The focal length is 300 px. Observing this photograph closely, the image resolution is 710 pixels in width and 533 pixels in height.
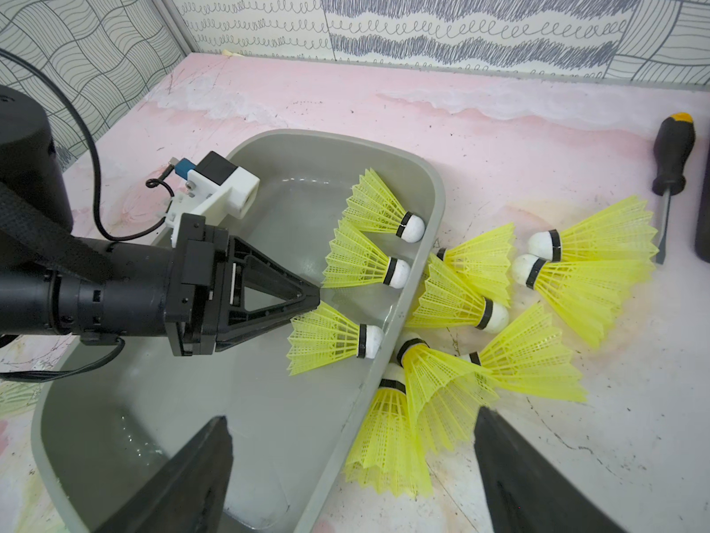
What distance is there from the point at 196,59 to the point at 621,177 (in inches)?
30.39

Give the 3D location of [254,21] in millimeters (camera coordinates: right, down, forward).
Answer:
(-190, -432, 551)

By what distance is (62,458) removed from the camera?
221 millimetres

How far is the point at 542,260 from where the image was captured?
0.248 m

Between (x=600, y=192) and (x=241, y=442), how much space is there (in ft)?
1.297

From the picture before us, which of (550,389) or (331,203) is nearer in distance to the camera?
(550,389)

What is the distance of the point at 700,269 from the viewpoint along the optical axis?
0.245m

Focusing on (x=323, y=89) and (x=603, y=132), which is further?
(x=323, y=89)

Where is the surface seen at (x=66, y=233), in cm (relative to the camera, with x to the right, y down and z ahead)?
(-14.5, -1.6, 14.6)

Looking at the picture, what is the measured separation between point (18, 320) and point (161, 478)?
158 mm

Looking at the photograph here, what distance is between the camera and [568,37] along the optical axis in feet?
1.211

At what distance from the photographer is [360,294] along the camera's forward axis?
0.290m

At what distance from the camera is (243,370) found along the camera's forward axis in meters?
0.279

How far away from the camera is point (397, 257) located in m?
0.299

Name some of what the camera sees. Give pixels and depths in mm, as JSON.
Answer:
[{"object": "screwdriver", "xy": [671, 152], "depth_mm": 278}]

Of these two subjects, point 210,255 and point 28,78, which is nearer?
point 210,255

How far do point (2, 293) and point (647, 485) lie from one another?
385 mm

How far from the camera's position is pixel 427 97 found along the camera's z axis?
0.414m
